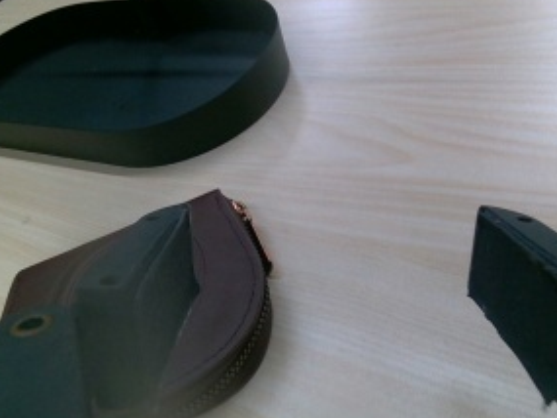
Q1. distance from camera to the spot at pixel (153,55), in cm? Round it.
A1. Around 34 cm.

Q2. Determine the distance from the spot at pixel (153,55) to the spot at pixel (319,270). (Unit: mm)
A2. Around 251 mm.

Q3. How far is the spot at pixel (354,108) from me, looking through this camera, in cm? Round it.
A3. Around 24 cm.

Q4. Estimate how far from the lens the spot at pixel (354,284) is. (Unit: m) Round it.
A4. Around 0.17 m.

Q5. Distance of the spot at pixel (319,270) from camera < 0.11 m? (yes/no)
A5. No.

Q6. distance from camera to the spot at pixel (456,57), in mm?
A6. Around 248 mm.

